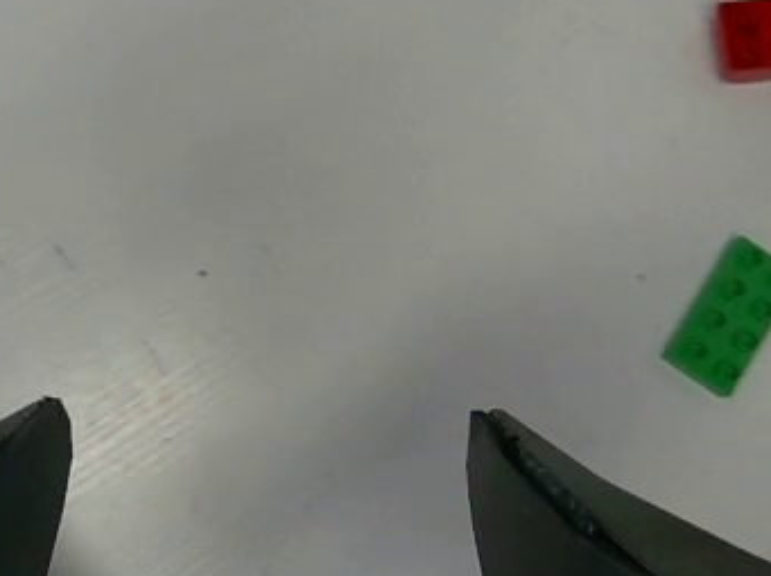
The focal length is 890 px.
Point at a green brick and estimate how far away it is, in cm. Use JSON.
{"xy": [731, 315], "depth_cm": 37.8}
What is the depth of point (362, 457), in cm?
37.1
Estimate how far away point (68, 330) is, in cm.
37.1
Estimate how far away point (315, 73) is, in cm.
38.7
